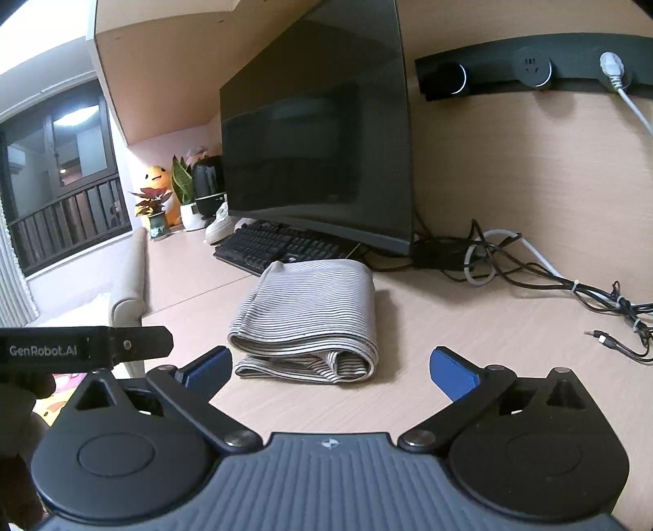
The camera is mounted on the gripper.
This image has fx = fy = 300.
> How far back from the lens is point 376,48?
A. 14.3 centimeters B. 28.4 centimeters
B
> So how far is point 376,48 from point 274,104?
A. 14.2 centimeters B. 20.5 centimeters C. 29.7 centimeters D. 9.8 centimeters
C
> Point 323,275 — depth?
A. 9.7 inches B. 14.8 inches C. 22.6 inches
B
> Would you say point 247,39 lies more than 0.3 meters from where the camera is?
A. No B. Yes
B
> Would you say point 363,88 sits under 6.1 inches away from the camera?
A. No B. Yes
A
